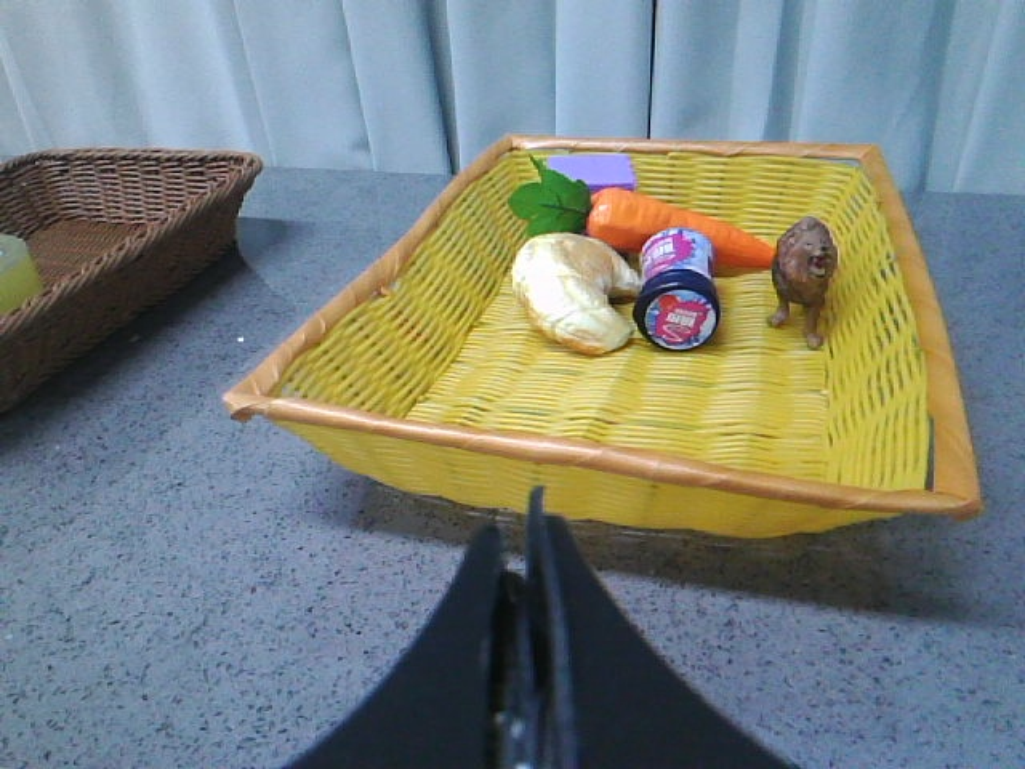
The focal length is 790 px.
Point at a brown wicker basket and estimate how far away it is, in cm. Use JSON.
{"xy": [119, 225], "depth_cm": 68.8}
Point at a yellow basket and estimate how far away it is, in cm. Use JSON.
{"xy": [422, 380], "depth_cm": 44.5}
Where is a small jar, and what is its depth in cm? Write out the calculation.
Location: (678, 303)
Opposite edges: (643, 289), (715, 289)
Size in the image = 715 - 643 = 72 px
Physical size ≈ 4.1 cm
Distance = focal length * physical size / size in the image = 790 * 4.1 / 72 = 45.0 cm
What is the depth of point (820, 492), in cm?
27.6
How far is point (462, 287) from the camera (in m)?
0.517
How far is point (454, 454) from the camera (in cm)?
31.3
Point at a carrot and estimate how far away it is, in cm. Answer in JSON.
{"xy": [625, 217], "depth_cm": 51.4}
